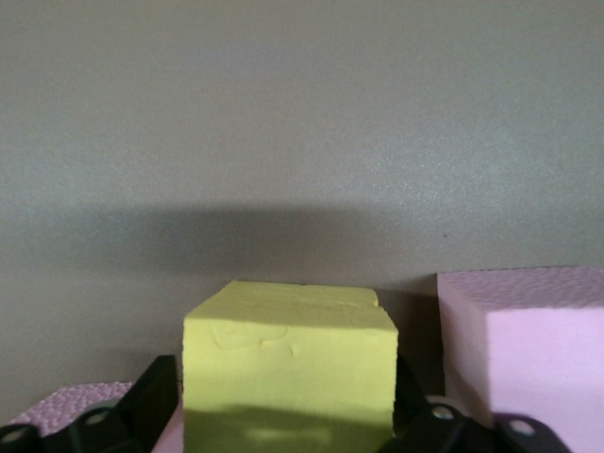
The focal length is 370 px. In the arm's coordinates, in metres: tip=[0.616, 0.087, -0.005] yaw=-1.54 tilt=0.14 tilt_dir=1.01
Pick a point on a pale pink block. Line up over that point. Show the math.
Pale pink block: at (61, 408)
Going straight down, the gripper lands at: (279, 361)
Error right in the picture: about -0.095 m
Error up in the picture: about -0.018 m
Picture right, in the arm's axes = (cos(yaw), sin(yaw)) = (cos(-1.54), sin(-1.54)) = (0.031, -1.000)
Picture up, in the arm's axes = (-sin(yaw), cos(yaw)) = (1.000, 0.031)
Move = error right * picture right + error up * picture up = -0.095 * (0.031, -1.000) + (-0.018) * (1.000, 0.031) = (-0.021, 0.094) m
New position = tip + move = (0.616, 0.087) + (-0.021, 0.094) = (0.595, 0.181) m
Length of the move = sqrt((-0.021)^2 + 0.094^2) = 0.096 m
Already lined up (within 0.02 m)? 0.096 >= 0.02, so no
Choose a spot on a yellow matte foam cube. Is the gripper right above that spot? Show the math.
Yellow matte foam cube: at (290, 363)
Going straight down, the gripper lands at: (279, 361)
Error right in the picture: about 0.014 m
Error up in the picture: about 0.025 m
Picture right, in the arm's axes = (cos(yaw), sin(yaw)) = (cos(-1.54), sin(-1.54)) = (0.031, -1.000)
Picture up, in the arm's axes = (-sin(yaw), cos(yaw)) = (1.000, 0.031)
Move = error right * picture right + error up * picture up = 0.014 * (0.031, -1.000) + 0.025 * (1.000, 0.031) = (0.025, -0.013) m
New position = tip + move = (0.616, 0.087) + (0.025, -0.013) = (0.641, 0.074) m
Length of the move = sqrt(0.025^2 + (-0.013)^2) = 0.028 m
Lined up (within 0.02 m)? 0.028 >= 0.02, so no
